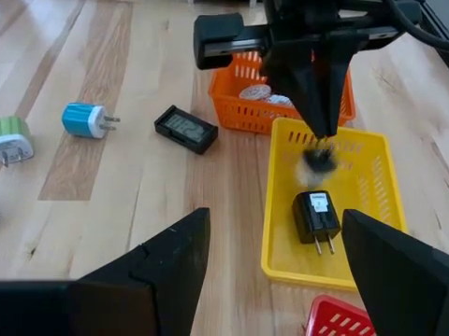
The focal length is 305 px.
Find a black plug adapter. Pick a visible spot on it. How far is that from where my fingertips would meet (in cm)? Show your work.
Where the fingertips would meet: pixel (278, 221), depth ≈ 10.9 cm
Black plug adapter: pixel (316, 217), depth ≈ 26.2 cm
Ahead = object depth − fingertip depth = 26.2 − 10.9 = 15.3 cm
Right of the fingertips ≈ 4.8 cm
Down from the fingertips ≈ 2.3 cm
Total distance = √(ahead² + right² + down²) = √(15.3² + 4.8² + 2.3²) = 16.2 cm
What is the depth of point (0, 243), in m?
0.252
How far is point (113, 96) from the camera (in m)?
0.366
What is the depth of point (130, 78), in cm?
38.8
